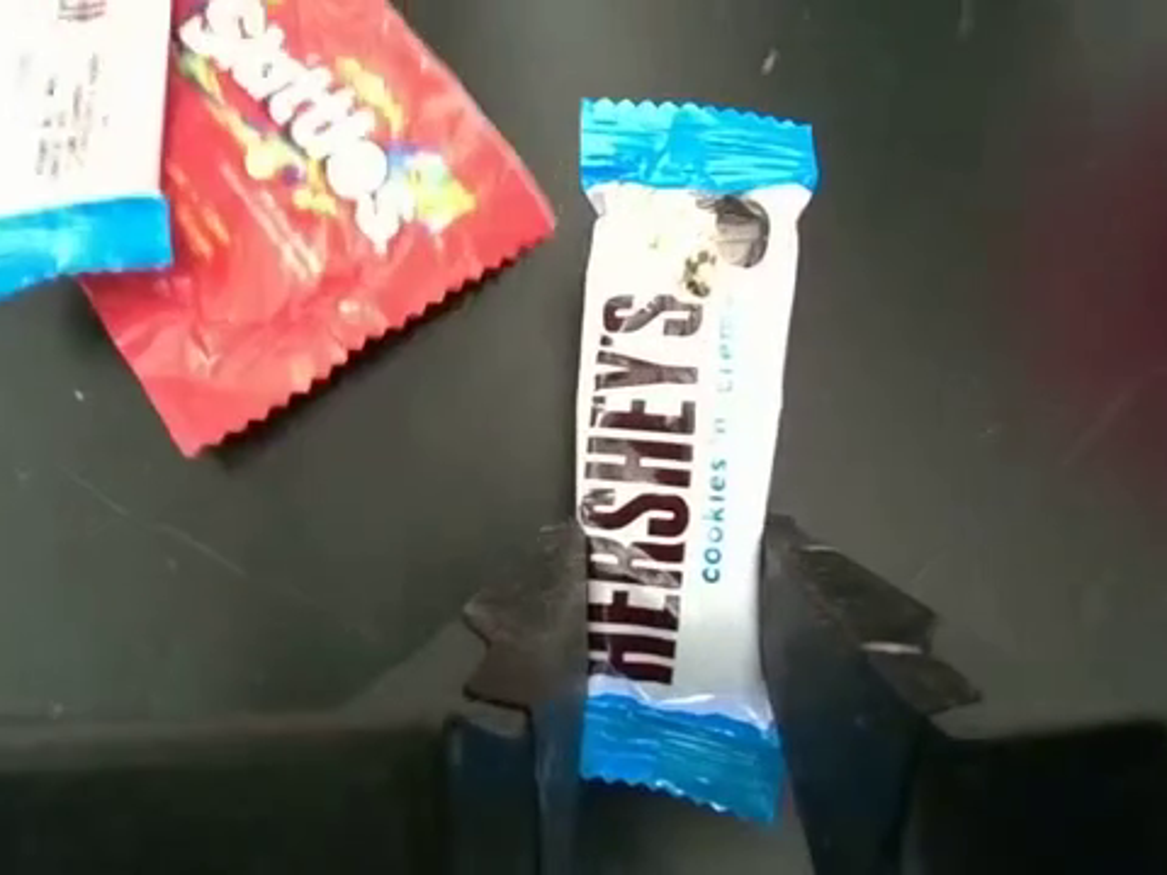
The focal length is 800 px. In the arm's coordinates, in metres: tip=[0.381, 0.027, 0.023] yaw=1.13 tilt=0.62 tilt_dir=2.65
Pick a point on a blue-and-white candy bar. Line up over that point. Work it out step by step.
Blue-and-white candy bar: pixel (686, 416)
Spot straight below the gripper: (671, 566)
Offset right in the picture: about 0.002 m
Offset up in the picture: about 0.020 m
Picture right, in the arm's axes = (cos(yaw), sin(yaw)) = (cos(1.13), sin(1.13)) = (0.427, 0.904)
Picture up, in the arm's axes = (-sin(yaw), cos(yaw)) = (-0.904, 0.427)
Move = offset right * picture right + offset up * picture up = 0.002 * (0.427, 0.904) + 0.020 * (-0.904, 0.427) = (-0.017, 0.010) m
Target = tip + move = (0.381, 0.027) + (-0.017, 0.010) = (0.364, 0.037) m
Distance to move = sqrt((-0.017)^2 + 0.010^2) = 0.01972 m
Lined up before the move (within 0.02 m)? 0.01972 < 0.02, so yes
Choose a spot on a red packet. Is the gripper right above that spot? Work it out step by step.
Red packet: pixel (307, 198)
Spot straight below the gripper: (671, 566)
Offset right in the picture: about -0.060 m
Offset up in the picture: about 0.064 m
Picture right, in the arm's axes = (cos(yaw), sin(yaw)) = (cos(1.13), sin(1.13)) = (0.427, 0.904)
Picture up, in the arm's axes = (-sin(yaw), cos(yaw)) = (-0.904, 0.427)
Move = offset right * picture right + offset up * picture up = -0.060 * (0.427, 0.904) + 0.064 * (-0.904, 0.427) = (-0.083, -0.027) m
Target = tip + move = (0.381, 0.027) + (-0.083, -0.027) = (0.298, 0.000) m
Distance to move = sqrt((-0.083)^2 + (-0.027)^2) = 0.087 m
Lined up (within 0.02 m)? 0.087 >= 0.02, so no
